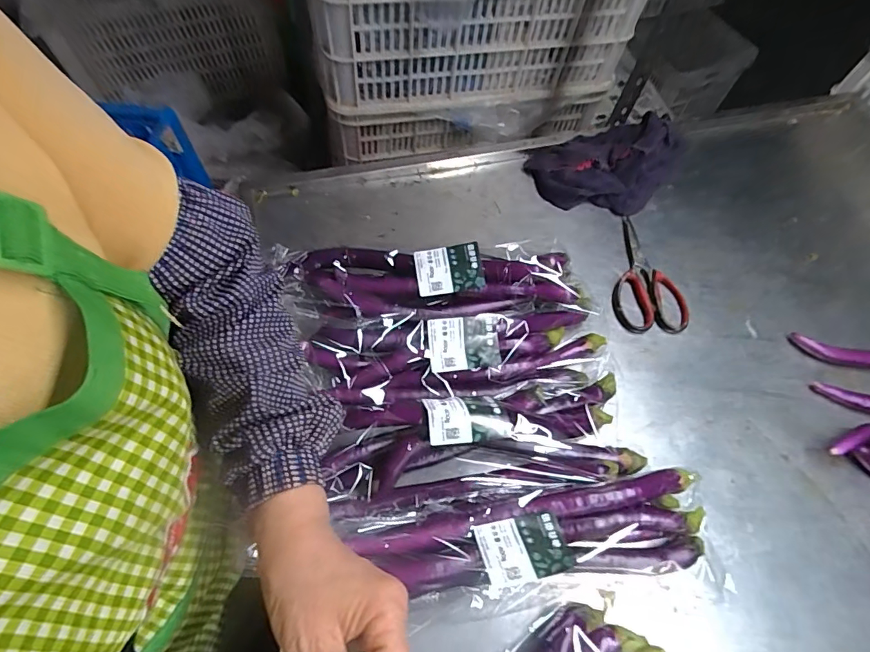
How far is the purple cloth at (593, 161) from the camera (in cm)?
71.1
